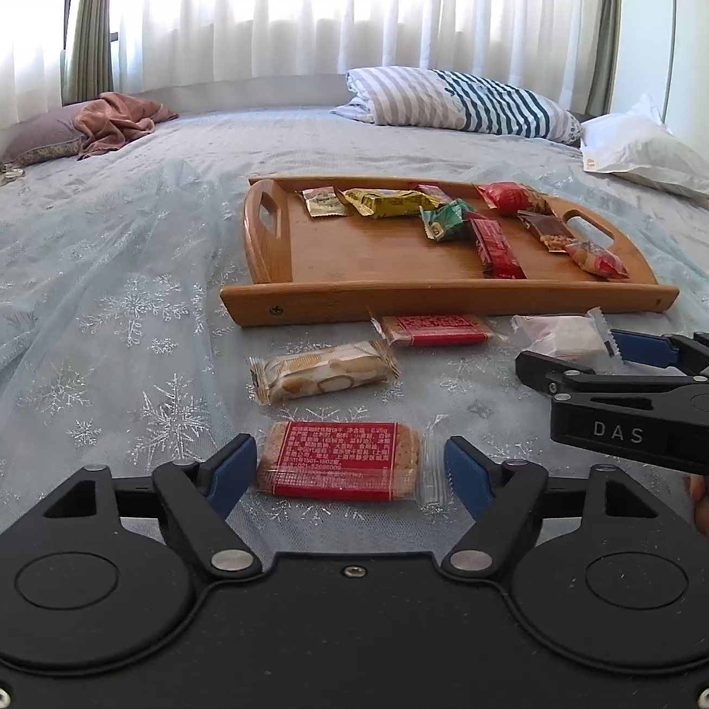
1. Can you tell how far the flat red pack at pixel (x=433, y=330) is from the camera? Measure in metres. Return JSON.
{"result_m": 0.227}
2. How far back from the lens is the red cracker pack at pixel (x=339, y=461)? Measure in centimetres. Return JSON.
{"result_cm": 15.5}
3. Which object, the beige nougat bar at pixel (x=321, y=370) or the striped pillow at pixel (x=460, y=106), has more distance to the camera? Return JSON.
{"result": "striped pillow"}
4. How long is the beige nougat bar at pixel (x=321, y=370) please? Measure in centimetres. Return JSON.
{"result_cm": 7.0}
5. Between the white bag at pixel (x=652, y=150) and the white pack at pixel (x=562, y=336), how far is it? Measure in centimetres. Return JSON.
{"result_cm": 105.2}
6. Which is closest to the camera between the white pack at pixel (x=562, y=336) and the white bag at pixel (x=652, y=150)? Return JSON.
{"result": "white pack"}
